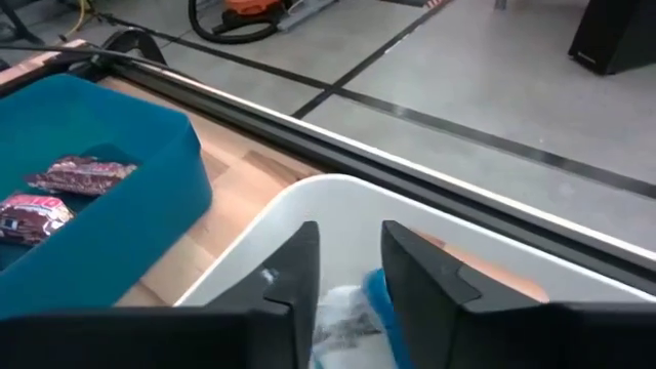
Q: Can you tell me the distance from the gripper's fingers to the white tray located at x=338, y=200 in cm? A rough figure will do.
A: 3
